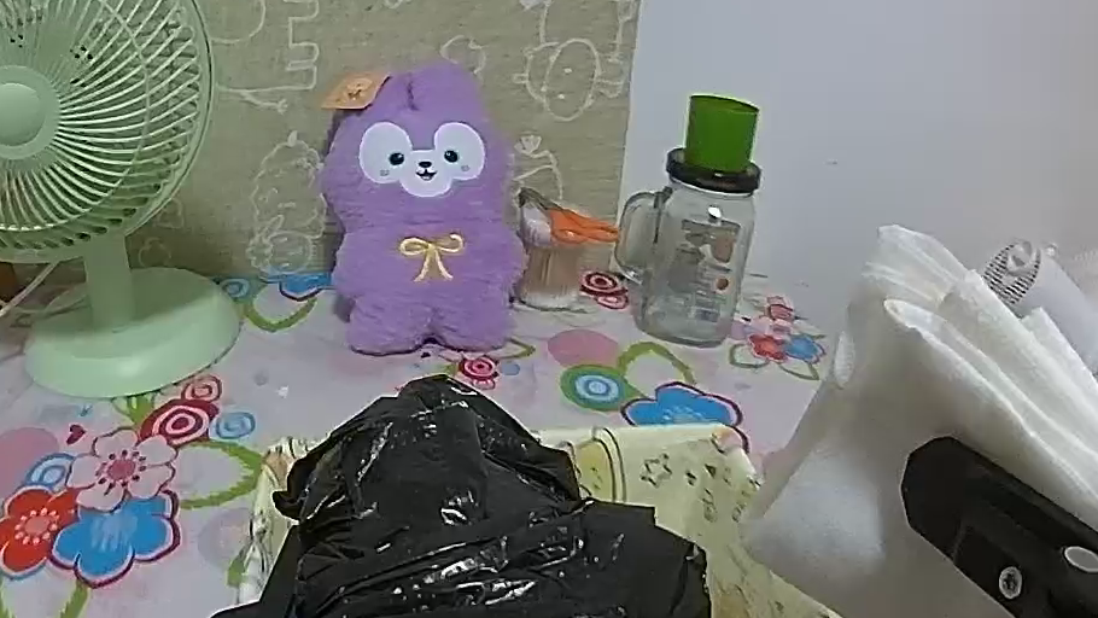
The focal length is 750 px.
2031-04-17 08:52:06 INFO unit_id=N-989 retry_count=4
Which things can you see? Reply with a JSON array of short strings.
["pale green fan", "purple plush toy", "container of cotton swabs", "glass jar with handle", "green cup", "black plastic bag", "patterned bin", "white cloth or tissue", "floral tablecloth"]
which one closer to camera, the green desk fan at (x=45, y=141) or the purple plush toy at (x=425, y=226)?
the green desk fan
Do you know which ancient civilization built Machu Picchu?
Machu Picchu was built by the Inca.
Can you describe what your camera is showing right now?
A table with a flowery cloth holds a pale green fan, a purple plush toy, a glass jar with a green cup on its lid, a container of cotton swabs, a black plastic bag in a patterned bin and some white cloth or tissue.
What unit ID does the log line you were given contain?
N-989
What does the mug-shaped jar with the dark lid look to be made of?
Clear glass
